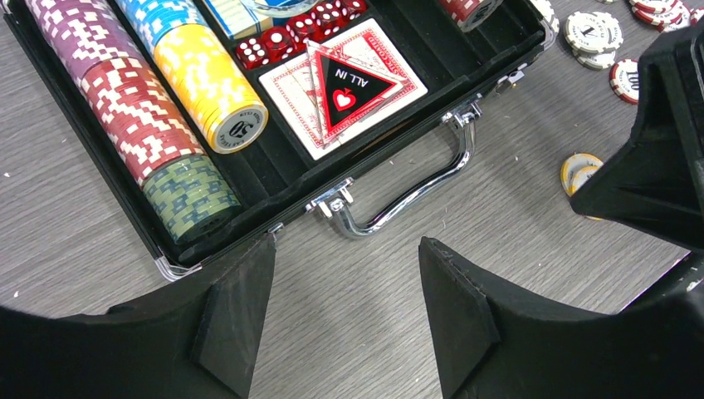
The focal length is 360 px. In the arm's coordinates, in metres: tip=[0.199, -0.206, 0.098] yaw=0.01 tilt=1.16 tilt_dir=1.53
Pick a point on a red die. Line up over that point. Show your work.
Red die: pixel (250, 51)
Spot straight below the gripper: (329, 265)
Gap right in the picture ≈ -0.056 m
Gap up in the picture ≈ 0.128 m
Picture right, in the arm's axes = (cos(yaw), sin(yaw)) = (cos(0.01), sin(0.01)) = (1.000, 0.010)
Picture up, in the arm's axes = (-sin(yaw), cos(yaw)) = (-0.010, 1.000)
Move = gap right × picture right + gap up × picture up = -0.056 × (1.000, 0.010) + 0.128 × (-0.010, 1.000) = (-0.057, 0.127) m
Goal = tip + move = (0.199, -0.206) + (-0.057, 0.127) = (0.142, -0.079) m
Length of the move = √((-0.057)² + 0.127²) = 0.139 m
Lined up to begin with (within 0.02 m)? 0.139 ≥ 0.02, so no
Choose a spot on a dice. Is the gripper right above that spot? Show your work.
Dice: pixel (301, 27)
Spot straight below the gripper: (329, 265)
Gap right in the picture ≈ -0.024 m
Gap up in the picture ≈ 0.150 m
Picture right, in the arm's axes = (cos(yaw), sin(yaw)) = (cos(0.01), sin(0.01)) = (1.000, 0.010)
Picture up, in the arm's axes = (-sin(yaw), cos(yaw)) = (-0.010, 1.000)
Move = gap right × picture right + gap up × picture up = -0.024 × (1.000, 0.010) + 0.150 × (-0.010, 1.000) = (-0.026, 0.150) m
Goal = tip + move = (0.199, -0.206) + (-0.026, 0.150) = (0.173, -0.056) m
Length of the move = √((-0.026)² + 0.150²) = 0.152 m
Lined up (within 0.02 m)? 0.152 ≥ 0.02, so no
